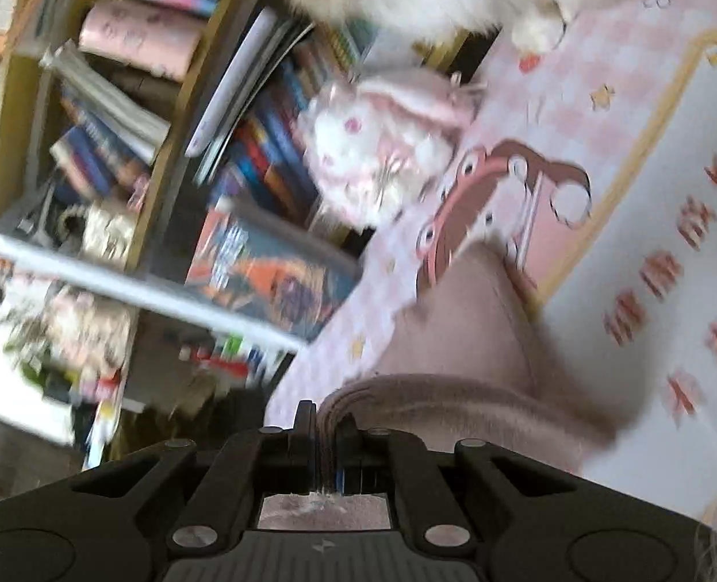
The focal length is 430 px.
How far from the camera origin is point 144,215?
0.585m

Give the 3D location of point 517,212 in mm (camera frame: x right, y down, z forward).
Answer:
(140, -70, 355)

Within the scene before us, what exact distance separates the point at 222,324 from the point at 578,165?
1.952 ft

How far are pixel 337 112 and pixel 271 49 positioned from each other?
5.32 inches

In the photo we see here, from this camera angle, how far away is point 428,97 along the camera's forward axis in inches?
17.53

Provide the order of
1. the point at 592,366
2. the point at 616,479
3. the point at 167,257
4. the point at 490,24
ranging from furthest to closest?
the point at 167,257
the point at 490,24
the point at 592,366
the point at 616,479

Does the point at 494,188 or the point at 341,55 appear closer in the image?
the point at 494,188

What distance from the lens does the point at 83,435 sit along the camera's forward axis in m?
1.072

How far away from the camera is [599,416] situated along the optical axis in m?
0.219

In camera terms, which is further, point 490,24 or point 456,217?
point 456,217

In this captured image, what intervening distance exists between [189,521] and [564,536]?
0.192ft

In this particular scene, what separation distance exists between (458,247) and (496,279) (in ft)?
0.323

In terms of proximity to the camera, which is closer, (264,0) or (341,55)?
(264,0)

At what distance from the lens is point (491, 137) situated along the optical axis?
0.425 m

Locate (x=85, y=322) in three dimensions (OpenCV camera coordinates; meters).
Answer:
(-0.495, 0.052, 0.667)

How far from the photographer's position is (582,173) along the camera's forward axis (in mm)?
293

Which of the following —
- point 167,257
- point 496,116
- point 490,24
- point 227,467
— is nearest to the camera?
point 227,467

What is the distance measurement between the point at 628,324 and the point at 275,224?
1.636ft

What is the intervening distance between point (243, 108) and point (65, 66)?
26.1 cm

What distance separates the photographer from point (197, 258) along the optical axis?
24.74 inches

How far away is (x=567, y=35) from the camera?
33.8cm

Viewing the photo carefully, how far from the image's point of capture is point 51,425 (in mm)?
1318

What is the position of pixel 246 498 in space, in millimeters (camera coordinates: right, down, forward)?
(-19, 36, 66)
